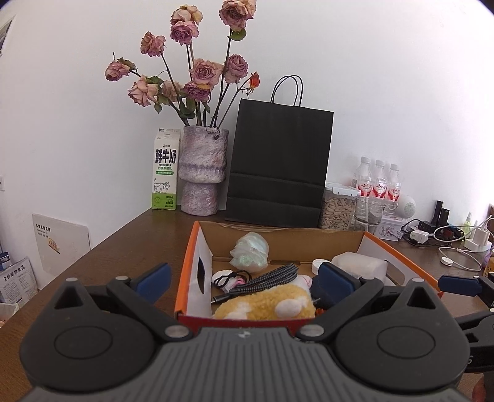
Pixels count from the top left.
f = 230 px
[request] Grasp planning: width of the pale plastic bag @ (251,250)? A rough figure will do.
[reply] The breadth of the pale plastic bag @ (251,250) is about 0.06 m.
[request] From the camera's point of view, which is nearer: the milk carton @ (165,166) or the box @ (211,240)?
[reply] For the milk carton @ (165,166) versus the box @ (211,240), closer to the camera is the box.
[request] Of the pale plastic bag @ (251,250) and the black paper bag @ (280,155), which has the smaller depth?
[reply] Between the pale plastic bag @ (251,250) and the black paper bag @ (280,155), the one more in the foreground is the pale plastic bag.
